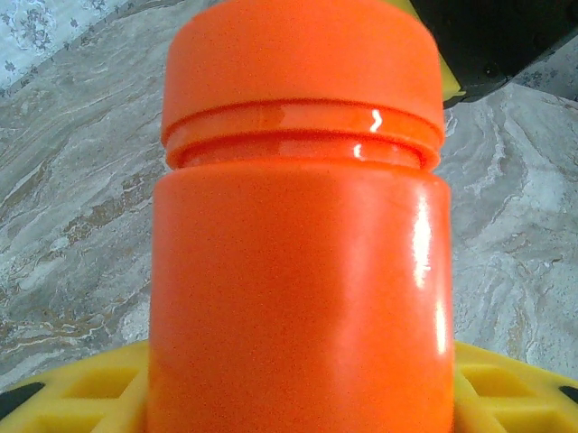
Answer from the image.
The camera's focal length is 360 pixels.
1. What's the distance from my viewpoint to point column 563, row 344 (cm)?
Its depth is about 32.1cm.
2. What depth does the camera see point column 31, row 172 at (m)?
That's 0.375m.
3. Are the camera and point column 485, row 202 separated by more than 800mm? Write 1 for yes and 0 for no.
0
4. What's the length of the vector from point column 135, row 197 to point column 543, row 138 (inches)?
Approximately 20.5in.
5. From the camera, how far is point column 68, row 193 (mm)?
Somewhere near 364mm.
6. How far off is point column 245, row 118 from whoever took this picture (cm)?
That's 5.2cm.
